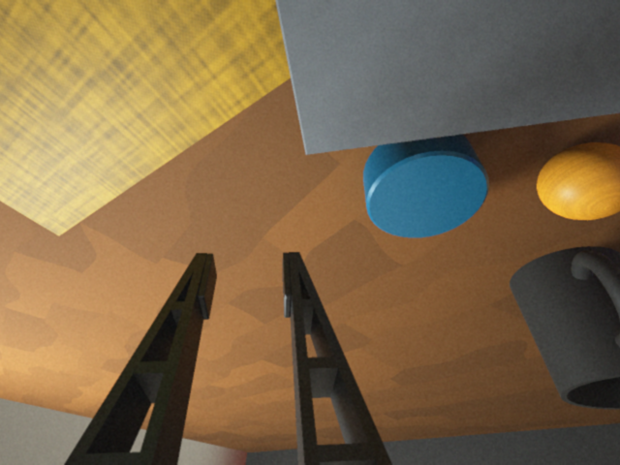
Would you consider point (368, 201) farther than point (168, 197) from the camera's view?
No

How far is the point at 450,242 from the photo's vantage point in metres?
0.225

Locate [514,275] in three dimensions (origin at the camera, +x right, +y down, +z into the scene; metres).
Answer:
(0.154, 0.033, 0.247)

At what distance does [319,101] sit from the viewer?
4.82 inches

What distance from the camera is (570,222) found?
206 millimetres

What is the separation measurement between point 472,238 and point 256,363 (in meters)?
0.336

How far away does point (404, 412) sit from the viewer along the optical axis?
55.8cm

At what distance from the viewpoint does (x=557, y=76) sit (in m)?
0.115

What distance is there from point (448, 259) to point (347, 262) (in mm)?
74

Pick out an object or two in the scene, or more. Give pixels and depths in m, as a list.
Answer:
- cylinder (424, 185): 0.155 m
- ball (590, 181): 0.146 m
- box (472, 64): 0.112 m
- mug (594, 336): 0.189 m

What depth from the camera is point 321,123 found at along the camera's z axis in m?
0.129

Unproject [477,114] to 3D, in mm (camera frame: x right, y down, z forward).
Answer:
(65, -46, 126)

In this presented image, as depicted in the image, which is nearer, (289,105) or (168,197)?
(289,105)

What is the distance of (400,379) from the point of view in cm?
43.6

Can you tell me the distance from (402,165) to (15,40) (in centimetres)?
19.1

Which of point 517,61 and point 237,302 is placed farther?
point 237,302

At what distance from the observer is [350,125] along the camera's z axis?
130 mm

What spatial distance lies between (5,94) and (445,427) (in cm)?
77.6
